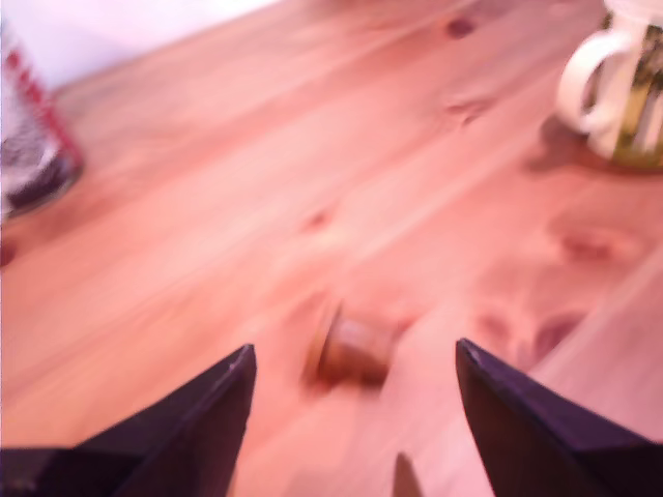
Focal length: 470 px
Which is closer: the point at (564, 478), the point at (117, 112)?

The closer one is the point at (564, 478).

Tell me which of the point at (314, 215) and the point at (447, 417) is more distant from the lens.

The point at (314, 215) is deeper.

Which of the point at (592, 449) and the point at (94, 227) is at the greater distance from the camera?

That's the point at (94, 227).

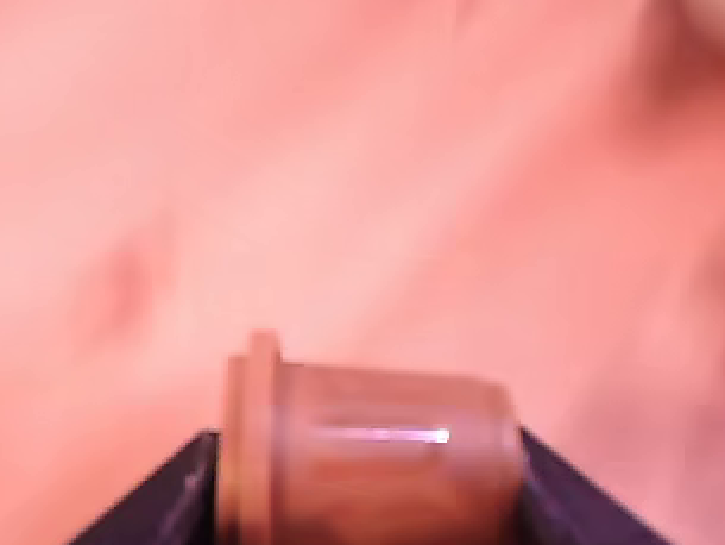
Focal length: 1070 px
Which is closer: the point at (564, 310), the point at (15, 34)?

The closer one is the point at (564, 310).

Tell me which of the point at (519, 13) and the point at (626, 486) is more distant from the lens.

The point at (519, 13) is deeper.

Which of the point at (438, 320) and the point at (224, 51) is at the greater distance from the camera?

That's the point at (224, 51).

